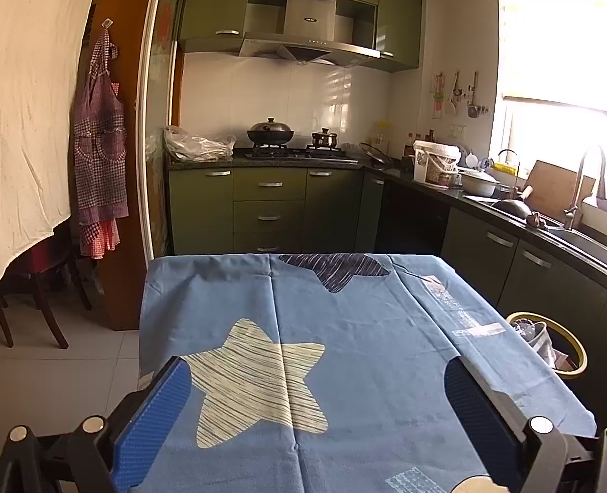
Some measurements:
* **camera-to-pixel x=473, y=78 distance:** 1.61 metres.
* **pixel x=449, y=61 z distance from camera:** 1.78 metres.
* **straight-line distance pixel x=444, y=266 to pixel x=528, y=103:** 1.48 metres.
